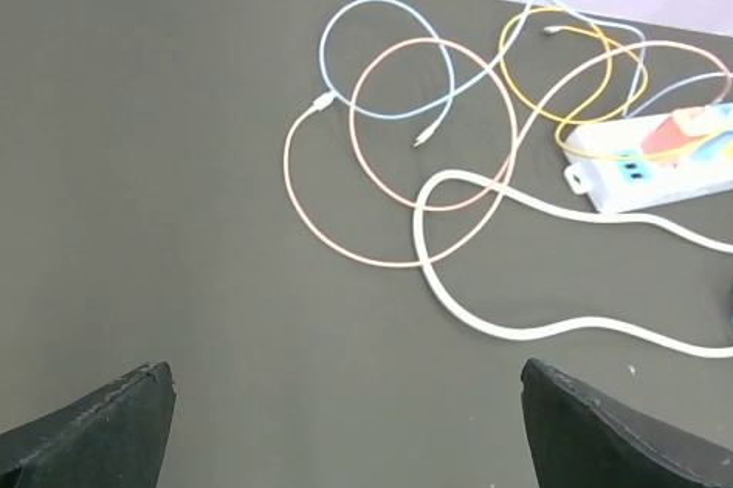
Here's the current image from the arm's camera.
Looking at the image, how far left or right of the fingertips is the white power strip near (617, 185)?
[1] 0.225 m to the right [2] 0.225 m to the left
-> [1] 0.225 m to the right
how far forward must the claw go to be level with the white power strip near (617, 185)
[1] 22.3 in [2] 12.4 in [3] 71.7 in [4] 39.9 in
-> [2] 12.4 in
